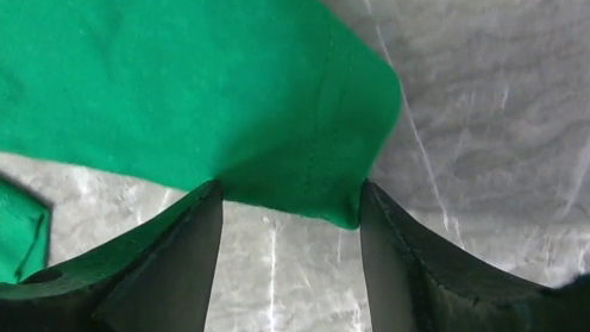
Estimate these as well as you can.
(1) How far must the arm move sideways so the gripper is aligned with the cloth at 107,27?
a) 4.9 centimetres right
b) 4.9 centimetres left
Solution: b
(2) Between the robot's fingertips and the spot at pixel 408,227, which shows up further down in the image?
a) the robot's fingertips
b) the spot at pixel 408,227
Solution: b
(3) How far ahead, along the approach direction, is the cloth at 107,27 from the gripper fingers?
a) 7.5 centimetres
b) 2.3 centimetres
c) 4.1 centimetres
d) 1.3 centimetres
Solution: b
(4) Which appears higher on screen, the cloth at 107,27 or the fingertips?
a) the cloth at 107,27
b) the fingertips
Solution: a
